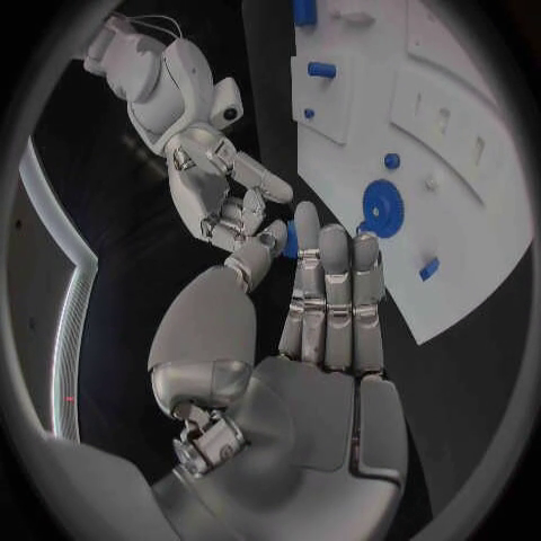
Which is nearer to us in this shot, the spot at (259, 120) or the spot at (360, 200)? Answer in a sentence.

Depth-wise, of the spot at (259, 120) and the spot at (360, 200), the nearer is the spot at (360, 200).

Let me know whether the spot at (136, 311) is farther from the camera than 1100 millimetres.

no

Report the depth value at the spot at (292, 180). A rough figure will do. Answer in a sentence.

The range from the camera to the spot at (292, 180) is 425 millimetres.

